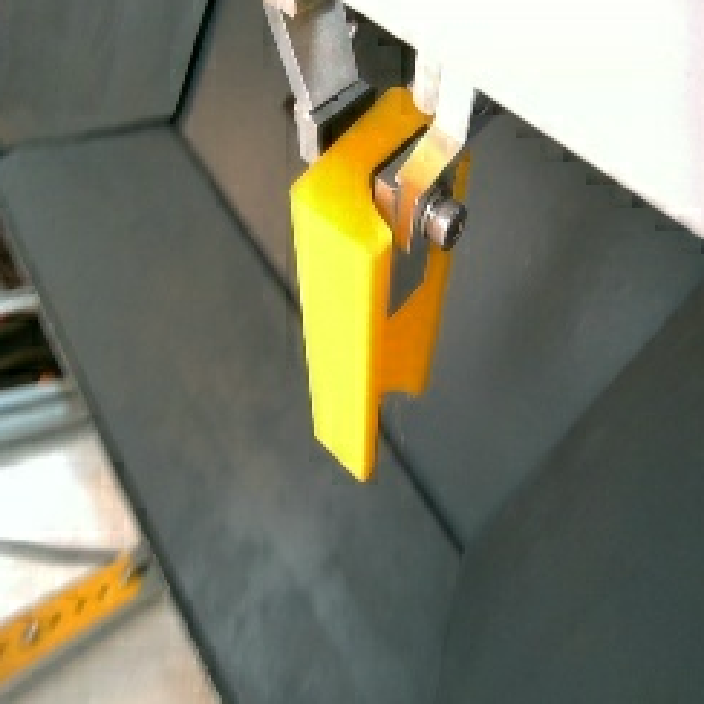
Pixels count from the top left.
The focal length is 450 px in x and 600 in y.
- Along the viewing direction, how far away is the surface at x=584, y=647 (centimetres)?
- It's 26.5 centimetres away.
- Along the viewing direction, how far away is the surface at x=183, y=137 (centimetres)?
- It's 54.8 centimetres away.
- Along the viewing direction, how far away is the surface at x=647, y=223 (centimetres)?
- It's 30.0 centimetres away.
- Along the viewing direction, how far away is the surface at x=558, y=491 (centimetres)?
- It's 32.1 centimetres away.
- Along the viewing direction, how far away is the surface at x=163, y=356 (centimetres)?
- It's 45.2 centimetres away.
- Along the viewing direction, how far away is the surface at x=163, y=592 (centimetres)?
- It's 45.2 centimetres away.
